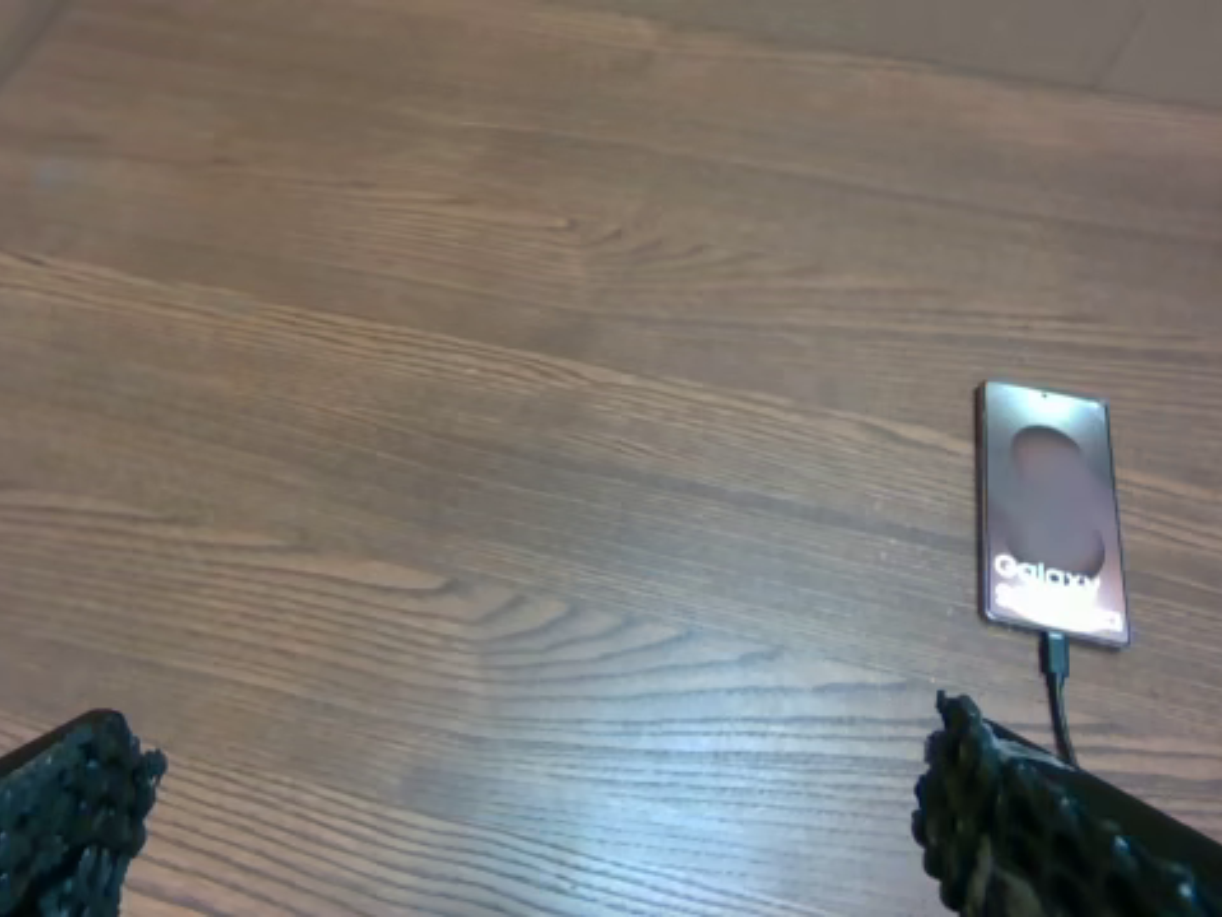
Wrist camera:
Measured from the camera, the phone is 478 millimeters away.
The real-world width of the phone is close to 82 millimeters.
